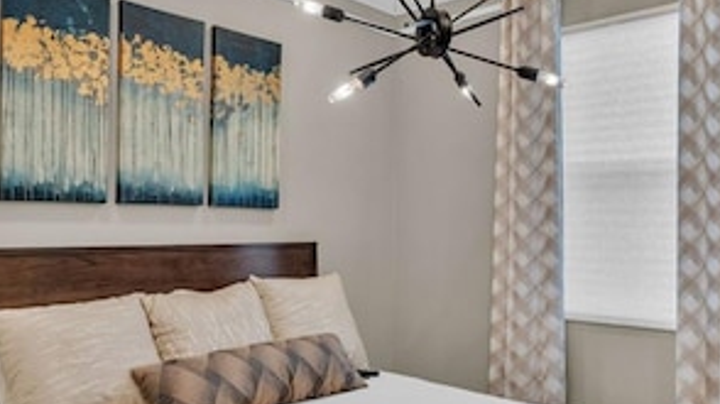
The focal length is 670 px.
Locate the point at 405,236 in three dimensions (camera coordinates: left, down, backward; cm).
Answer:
(-30, 21, -406)

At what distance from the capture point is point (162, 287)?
10.0ft

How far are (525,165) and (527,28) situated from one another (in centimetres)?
69

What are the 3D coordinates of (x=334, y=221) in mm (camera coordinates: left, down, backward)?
(115, 115, -3813)

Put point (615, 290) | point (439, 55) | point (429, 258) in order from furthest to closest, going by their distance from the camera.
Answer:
point (429, 258)
point (615, 290)
point (439, 55)

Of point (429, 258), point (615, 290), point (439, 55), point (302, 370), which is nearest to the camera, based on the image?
point (439, 55)

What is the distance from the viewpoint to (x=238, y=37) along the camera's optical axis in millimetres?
3408

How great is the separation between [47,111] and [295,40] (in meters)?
1.30

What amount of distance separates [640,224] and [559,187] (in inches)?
16.9

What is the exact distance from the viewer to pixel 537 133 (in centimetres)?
328

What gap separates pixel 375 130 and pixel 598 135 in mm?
1371

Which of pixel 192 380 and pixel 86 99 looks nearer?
pixel 192 380

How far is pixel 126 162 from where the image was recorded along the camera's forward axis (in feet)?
9.90

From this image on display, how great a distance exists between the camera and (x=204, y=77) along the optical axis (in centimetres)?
329

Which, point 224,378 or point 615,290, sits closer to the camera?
point 224,378

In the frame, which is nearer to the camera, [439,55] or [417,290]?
[439,55]

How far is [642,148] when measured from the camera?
9.98 ft

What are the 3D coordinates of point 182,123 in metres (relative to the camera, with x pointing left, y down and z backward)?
(0.76, -0.34, -3.20)

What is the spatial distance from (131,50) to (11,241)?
91 centimetres

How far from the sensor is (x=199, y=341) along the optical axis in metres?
2.69

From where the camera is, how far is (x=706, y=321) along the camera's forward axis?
2637mm

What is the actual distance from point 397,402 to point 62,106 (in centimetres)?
174

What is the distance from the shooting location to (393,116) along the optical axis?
413 cm
